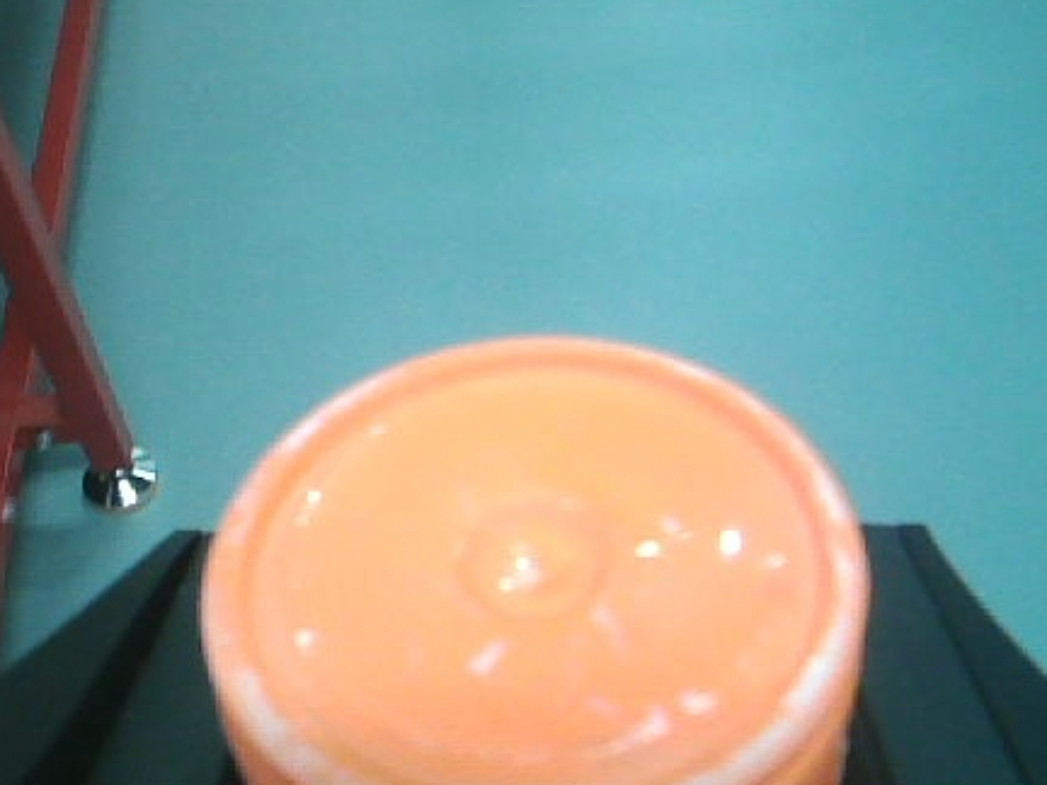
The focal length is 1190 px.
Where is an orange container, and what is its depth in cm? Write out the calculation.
Pixel: (531, 611)
Edge pixels: (202, 617), (866, 617)
Size in pixels = 866 - 202 = 664 px
True size ~ 5.2 cm
Distance = focal length * true size / size in pixels = 1190 * 5.2 / 664 = 9.3 cm
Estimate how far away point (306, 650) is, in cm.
9.3
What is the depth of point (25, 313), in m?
1.09
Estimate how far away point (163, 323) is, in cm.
147.3
